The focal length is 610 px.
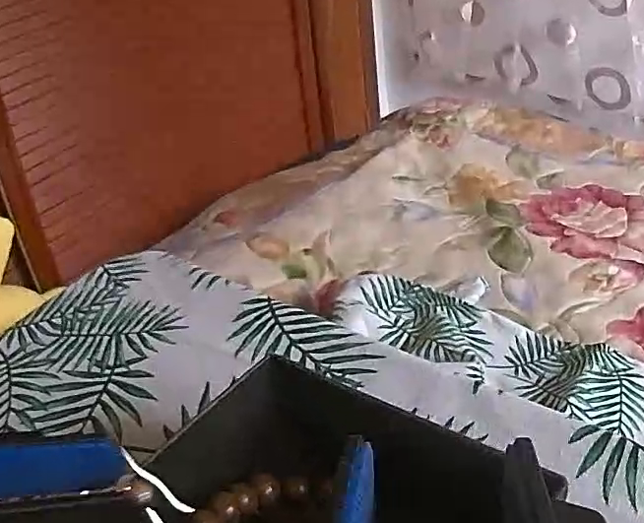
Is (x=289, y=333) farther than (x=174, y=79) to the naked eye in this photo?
No

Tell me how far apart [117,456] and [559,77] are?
199.8 centimetres

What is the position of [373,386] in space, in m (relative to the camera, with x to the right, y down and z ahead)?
(0.025, 0.062, 0.297)

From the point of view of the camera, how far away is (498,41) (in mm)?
1934

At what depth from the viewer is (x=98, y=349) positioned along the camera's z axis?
0.37m

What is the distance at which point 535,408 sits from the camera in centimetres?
26.2

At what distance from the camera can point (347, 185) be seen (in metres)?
1.06

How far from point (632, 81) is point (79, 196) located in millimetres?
1620

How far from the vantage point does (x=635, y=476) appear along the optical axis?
217mm

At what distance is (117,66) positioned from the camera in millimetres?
957

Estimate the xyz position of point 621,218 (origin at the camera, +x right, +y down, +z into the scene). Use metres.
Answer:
(0.501, -0.080, 0.934)

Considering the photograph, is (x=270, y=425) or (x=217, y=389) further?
(x=217, y=389)

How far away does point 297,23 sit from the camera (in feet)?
4.05

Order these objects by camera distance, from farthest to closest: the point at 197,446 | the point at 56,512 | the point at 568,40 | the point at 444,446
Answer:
the point at 568,40 → the point at 197,446 → the point at 444,446 → the point at 56,512

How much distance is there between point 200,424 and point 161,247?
0.78 m

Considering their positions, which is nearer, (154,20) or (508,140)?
(154,20)

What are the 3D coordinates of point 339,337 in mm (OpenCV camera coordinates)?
(9, 42, 335)

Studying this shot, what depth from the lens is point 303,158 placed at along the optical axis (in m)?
1.31

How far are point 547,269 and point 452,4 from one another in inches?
58.46

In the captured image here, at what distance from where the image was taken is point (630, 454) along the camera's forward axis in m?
0.23

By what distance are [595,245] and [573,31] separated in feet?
3.92

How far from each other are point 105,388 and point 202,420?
0.14 metres

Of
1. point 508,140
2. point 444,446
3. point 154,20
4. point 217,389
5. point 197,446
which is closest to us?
point 444,446
